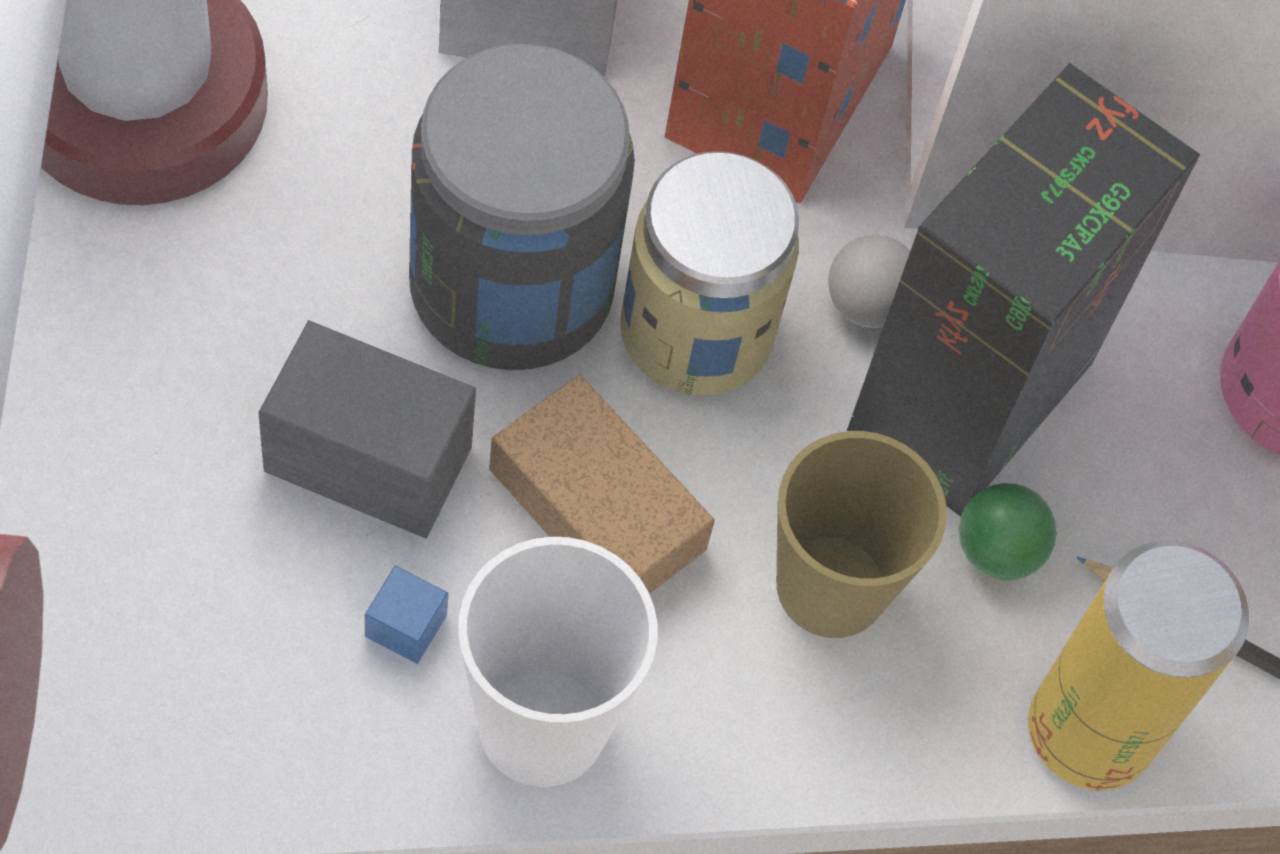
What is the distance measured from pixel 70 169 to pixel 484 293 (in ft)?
0.644

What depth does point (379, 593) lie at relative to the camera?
104.0cm

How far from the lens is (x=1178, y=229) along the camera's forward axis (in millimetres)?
1154

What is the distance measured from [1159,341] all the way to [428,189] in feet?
1.103

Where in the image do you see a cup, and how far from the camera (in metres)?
(853, 530), 1.084 metres

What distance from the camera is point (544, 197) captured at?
1.011 m

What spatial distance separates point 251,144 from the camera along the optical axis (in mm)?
1147

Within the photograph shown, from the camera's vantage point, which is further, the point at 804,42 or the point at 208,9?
the point at 208,9

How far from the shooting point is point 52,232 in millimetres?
1127

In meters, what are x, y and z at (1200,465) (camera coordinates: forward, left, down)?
(1.126, -0.238, 0.016)

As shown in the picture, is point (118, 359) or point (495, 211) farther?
point (118, 359)

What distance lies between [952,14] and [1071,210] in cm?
25.4

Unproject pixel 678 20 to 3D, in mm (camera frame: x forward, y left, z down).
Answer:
(1204, -18, -185)

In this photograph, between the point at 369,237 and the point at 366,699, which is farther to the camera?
the point at 369,237

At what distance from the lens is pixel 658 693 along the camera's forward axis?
105.8cm

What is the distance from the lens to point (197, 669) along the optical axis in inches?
41.16

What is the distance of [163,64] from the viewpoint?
1086 mm

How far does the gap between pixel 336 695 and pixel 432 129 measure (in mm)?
226
